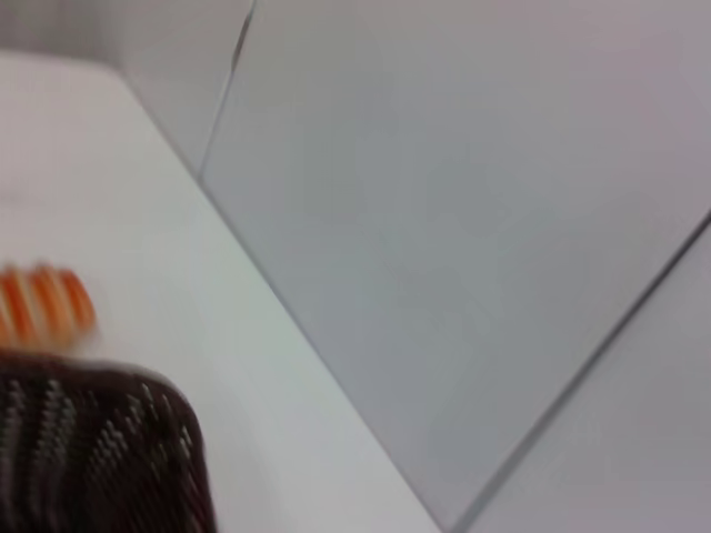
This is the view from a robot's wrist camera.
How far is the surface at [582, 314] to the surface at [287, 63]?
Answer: 327 millimeters
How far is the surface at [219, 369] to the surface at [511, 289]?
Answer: 228 millimeters
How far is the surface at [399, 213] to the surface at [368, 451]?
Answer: 176 millimeters
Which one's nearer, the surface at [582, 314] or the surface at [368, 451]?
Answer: the surface at [582, 314]
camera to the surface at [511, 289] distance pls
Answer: 399 millimeters
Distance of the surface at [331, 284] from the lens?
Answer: 533 millimeters
